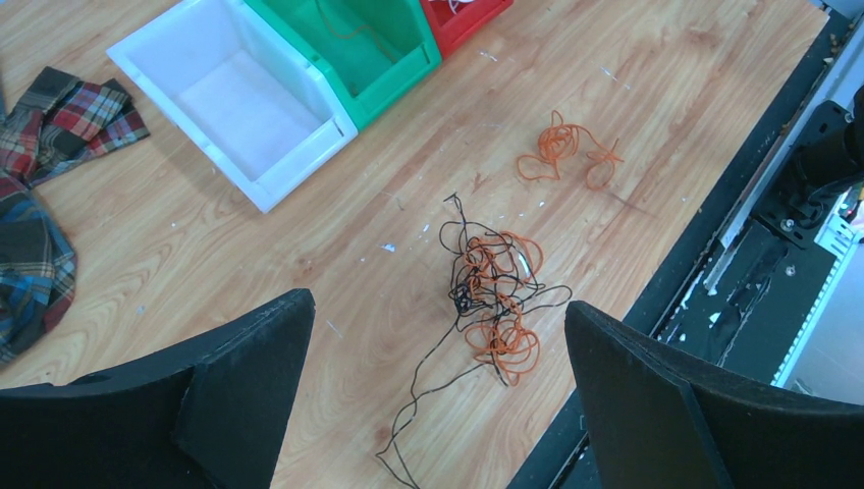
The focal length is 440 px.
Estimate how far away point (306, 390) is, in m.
0.395
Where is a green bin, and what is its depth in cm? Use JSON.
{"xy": [373, 60], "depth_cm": 48.3}
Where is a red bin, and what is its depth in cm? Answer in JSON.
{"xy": [454, 25], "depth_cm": 45.7}
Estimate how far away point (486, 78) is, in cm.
49.7
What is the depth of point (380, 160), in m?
0.458
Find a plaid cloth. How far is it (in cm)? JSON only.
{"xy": [73, 121], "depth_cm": 41.7}
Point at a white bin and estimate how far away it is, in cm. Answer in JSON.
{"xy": [229, 80], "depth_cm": 45.9}
